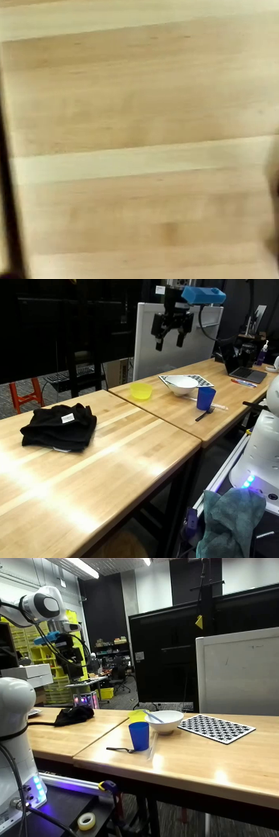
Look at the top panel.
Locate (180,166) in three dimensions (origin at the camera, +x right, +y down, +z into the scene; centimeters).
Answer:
(3.3, 2.3, 52.3)

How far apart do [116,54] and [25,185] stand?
0.470ft

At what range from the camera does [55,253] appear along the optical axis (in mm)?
550

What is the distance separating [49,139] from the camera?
0.496 meters

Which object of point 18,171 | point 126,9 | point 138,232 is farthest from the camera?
point 138,232

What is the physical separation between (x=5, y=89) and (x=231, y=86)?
182mm

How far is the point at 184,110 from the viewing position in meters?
0.500

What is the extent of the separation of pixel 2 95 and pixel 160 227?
0.189m

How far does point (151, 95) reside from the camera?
19.31 inches

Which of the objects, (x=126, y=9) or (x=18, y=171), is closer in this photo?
(x=126, y=9)

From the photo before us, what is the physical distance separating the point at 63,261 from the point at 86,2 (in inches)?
9.65

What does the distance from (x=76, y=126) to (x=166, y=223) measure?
0.420ft

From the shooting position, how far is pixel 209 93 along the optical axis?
19.53 inches

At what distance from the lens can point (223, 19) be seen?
0.469m

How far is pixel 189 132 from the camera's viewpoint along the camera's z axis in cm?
51.0

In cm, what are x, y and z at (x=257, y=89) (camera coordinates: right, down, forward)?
(9.2, -4.0, 49.9)

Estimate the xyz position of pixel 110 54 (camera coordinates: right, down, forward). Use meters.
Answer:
(-0.024, -0.068, 0.470)

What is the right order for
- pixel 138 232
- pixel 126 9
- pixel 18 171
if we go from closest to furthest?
pixel 126 9 → pixel 18 171 → pixel 138 232

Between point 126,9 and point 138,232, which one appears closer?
point 126,9

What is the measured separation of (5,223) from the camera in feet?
1.747

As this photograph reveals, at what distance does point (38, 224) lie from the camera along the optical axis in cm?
53.4

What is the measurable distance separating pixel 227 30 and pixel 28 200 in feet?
0.723

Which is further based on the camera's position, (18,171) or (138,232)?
(138,232)
